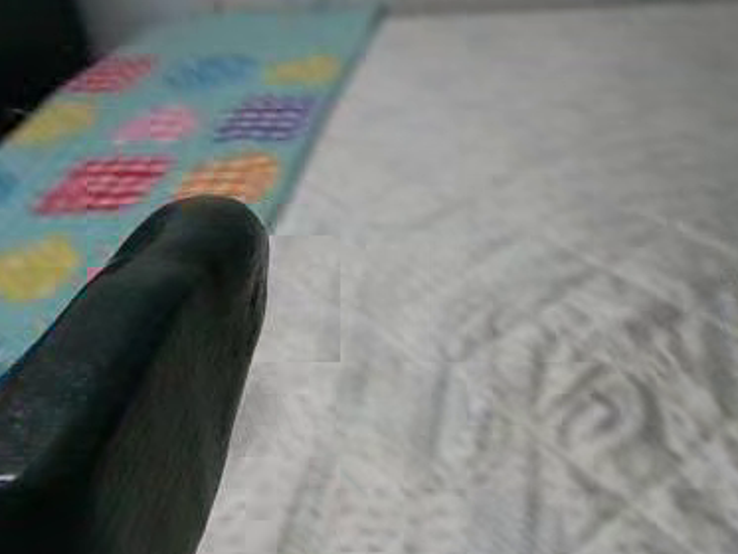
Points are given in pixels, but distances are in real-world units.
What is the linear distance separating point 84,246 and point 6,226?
0.382ft

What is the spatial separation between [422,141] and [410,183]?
9.9cm

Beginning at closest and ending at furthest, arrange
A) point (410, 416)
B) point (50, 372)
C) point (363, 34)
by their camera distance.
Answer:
point (50, 372)
point (410, 416)
point (363, 34)

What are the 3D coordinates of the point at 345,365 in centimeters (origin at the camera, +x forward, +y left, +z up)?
(65.6, 1.6, -6.9)

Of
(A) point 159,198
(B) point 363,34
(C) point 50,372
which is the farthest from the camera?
(B) point 363,34

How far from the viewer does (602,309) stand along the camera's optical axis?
658mm

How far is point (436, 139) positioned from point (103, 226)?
1.245 ft

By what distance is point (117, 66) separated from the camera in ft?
4.171

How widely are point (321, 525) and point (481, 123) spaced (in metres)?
0.584

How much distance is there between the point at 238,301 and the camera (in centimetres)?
9.5

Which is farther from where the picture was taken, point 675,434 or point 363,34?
point 363,34

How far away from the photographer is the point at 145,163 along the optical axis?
0.996 m

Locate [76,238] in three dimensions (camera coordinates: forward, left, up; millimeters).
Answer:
(877, 298, 42)

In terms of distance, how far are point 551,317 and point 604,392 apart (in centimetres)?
9.4

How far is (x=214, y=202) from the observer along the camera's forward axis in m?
0.099

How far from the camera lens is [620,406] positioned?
57.0cm

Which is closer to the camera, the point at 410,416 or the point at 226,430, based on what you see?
the point at 226,430

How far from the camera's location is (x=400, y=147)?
3.128 ft

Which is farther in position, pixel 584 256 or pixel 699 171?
pixel 699 171

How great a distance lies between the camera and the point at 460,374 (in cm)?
62.3

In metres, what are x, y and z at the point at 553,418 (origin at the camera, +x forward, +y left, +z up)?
(0.571, -0.132, -0.101)

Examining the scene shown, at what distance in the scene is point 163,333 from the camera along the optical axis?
0.074 m

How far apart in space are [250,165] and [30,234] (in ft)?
0.785
